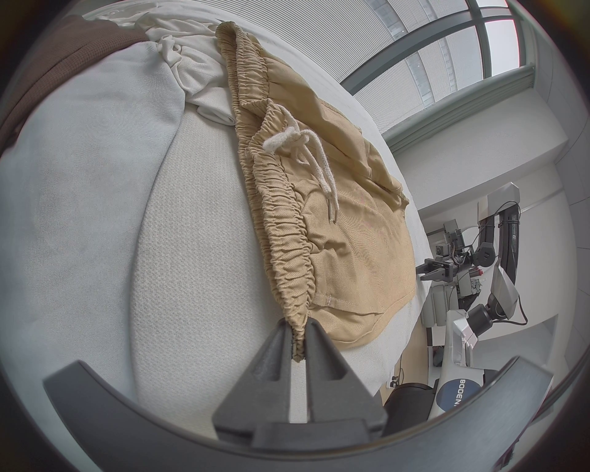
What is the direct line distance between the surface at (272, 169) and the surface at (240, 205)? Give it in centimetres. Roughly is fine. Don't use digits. Three centimetres
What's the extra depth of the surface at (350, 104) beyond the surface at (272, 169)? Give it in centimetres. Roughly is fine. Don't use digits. Forty-eight centimetres
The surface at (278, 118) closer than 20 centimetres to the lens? Yep
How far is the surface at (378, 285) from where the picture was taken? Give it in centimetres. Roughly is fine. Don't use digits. Nineteen centimetres
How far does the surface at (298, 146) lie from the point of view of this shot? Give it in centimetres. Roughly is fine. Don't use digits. Twelve centimetres
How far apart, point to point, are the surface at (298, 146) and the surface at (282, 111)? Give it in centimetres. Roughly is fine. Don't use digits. Three centimetres
